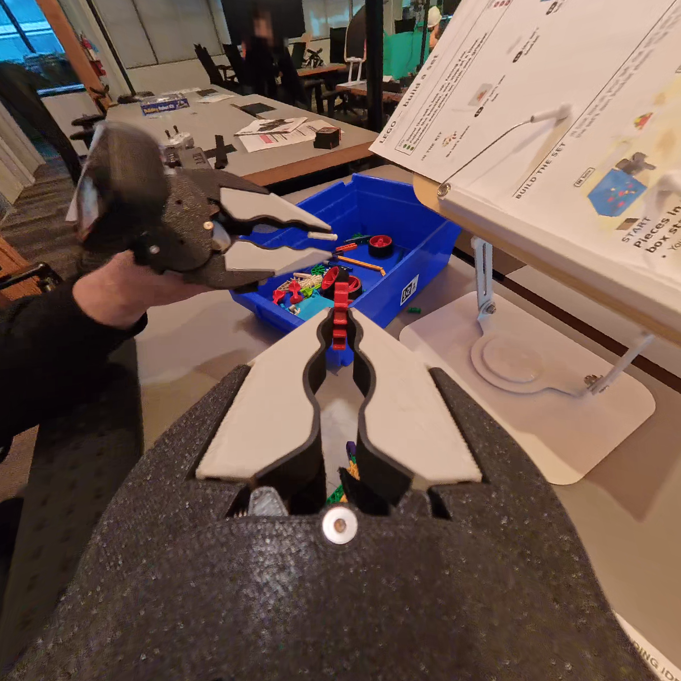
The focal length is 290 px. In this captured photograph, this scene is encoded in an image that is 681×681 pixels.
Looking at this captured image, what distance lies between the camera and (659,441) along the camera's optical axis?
263 millimetres

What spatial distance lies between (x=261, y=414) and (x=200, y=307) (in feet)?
1.419

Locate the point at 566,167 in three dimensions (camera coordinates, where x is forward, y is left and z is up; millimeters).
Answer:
(202, -158, 121)

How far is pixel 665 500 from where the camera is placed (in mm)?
232

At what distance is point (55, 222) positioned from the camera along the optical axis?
282.2 centimetres

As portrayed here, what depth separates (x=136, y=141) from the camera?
0.142 metres

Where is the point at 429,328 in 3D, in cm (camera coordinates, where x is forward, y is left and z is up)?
(37.6, -11.7, 1.5)

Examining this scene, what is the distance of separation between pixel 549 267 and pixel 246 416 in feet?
0.715

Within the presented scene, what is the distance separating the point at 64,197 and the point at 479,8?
4.620 m

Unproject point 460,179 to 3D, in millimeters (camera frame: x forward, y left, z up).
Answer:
(258, -107, 144)

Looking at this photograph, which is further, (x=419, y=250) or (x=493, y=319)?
(x=493, y=319)

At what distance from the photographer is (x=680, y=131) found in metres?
0.164

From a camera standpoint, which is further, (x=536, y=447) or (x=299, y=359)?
(x=536, y=447)

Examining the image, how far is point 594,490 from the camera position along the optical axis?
0.241 meters

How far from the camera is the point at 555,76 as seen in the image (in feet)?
0.713

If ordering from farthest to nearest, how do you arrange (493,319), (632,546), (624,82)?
(493,319) → (632,546) → (624,82)

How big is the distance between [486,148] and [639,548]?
1.087 feet

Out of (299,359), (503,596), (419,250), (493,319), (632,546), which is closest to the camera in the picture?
(503,596)

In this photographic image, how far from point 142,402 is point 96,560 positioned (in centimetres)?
35.4

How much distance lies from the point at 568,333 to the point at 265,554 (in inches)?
16.80

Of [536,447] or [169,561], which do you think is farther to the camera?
[536,447]

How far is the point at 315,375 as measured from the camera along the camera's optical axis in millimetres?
97

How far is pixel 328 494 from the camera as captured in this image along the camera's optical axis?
0.261 metres
